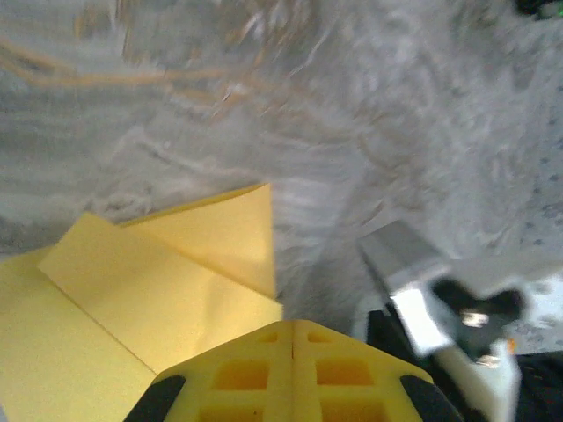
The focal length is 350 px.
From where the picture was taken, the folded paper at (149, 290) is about 0.110 m away.
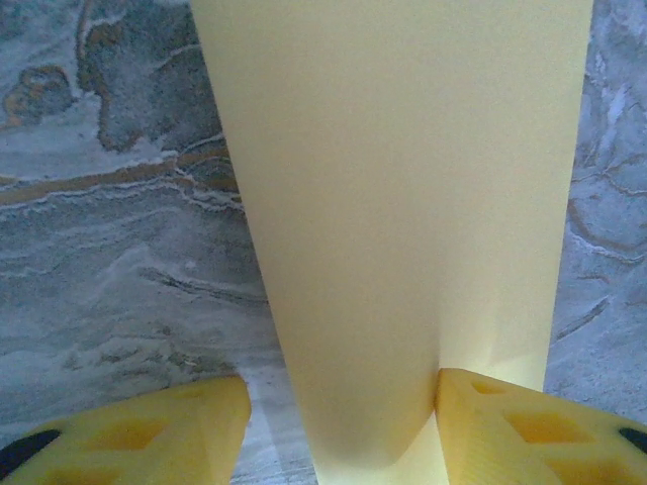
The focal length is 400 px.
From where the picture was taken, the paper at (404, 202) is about 0.081 m away.
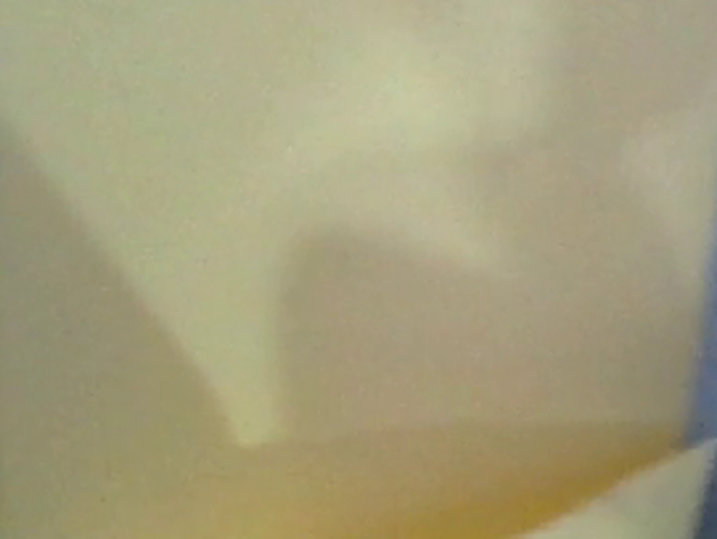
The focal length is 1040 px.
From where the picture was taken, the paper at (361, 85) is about 0.105 m away.
